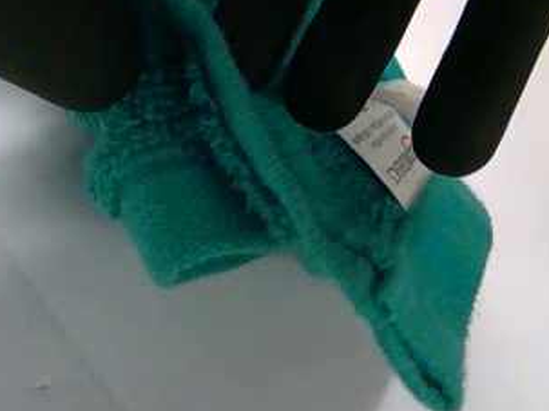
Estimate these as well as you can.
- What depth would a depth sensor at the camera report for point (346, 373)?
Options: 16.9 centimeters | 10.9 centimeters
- 16.9 centimeters
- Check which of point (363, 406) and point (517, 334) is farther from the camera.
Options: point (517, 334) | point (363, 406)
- point (517, 334)
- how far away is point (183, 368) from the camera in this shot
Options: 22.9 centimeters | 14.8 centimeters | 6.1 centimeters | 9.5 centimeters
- 14.8 centimeters
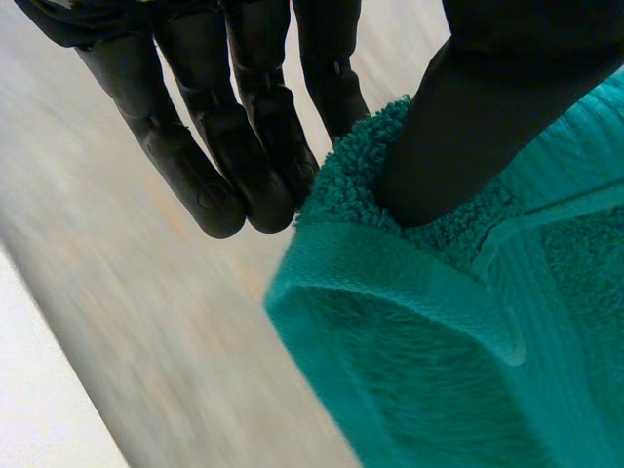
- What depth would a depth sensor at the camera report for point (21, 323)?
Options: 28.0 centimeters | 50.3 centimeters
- 50.3 centimeters
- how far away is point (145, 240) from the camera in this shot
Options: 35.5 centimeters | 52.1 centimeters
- 52.1 centimeters
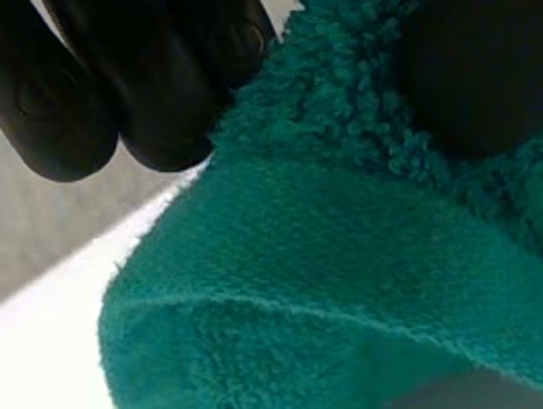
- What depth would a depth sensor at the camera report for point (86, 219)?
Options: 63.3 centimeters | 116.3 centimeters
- 63.3 centimeters
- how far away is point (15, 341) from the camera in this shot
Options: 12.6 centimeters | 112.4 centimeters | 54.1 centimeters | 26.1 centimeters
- 54.1 centimeters
